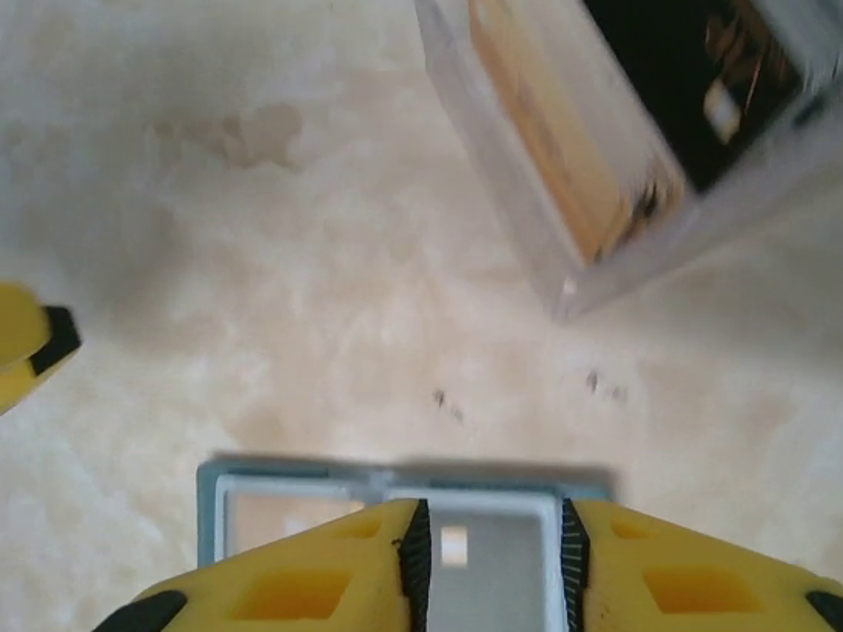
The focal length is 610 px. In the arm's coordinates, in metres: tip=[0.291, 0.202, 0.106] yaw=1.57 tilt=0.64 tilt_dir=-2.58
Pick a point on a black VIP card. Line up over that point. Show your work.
Black VIP card: at (700, 54)
Where the gripper would land: (613, 438)
Gap right in the picture ~ 0.030 m
Gap up in the picture ~ 0.093 m
Picture right, in the arm's axes = (cos(yaw), sin(yaw)) = (cos(1.57), sin(1.57)) = (0.001, 1.000)
Picture up, in the arm's axes = (-sin(yaw), cos(yaw)) = (-1.000, 0.001)
Move = gap right * picture right + gap up * picture up = 0.030 * (0.001, 1.000) + 0.093 * (-1.000, 0.001) = (-0.093, 0.030) m
New position = tip + move = (0.291, 0.202) + (-0.093, 0.030) = (0.198, 0.232) m
Distance to move = sqrt((-0.093)**2 + 0.030**2) = 0.098 m
Lined up before the move (within 0.02 m)? 0.098 >= 0.02, so no
